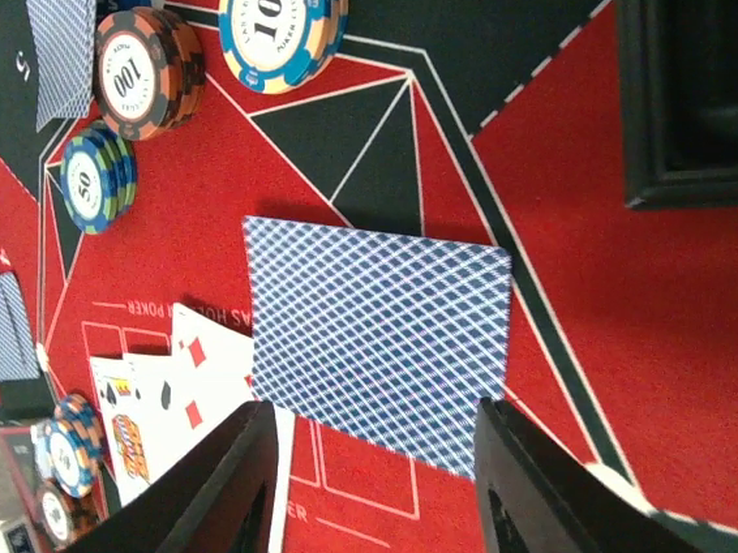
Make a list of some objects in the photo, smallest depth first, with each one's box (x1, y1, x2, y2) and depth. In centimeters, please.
- blue checkered playing card: [244, 217, 510, 479]; 13.6 cm
- orange poker chip: [95, 10, 183, 140]; 16.1 cm
- blue poker chip: [60, 134, 119, 235]; 20.3 cm
- white playing card: [124, 353, 194, 483]; 21.0 cm
- white playing card: [90, 357, 150, 506]; 23.5 cm
- blue poker chip: [46, 419, 99, 498]; 24.7 cm
- blue poker chip: [53, 394, 104, 459]; 25.4 cm
- orange poker chip: [37, 481, 99, 550]; 26.4 cm

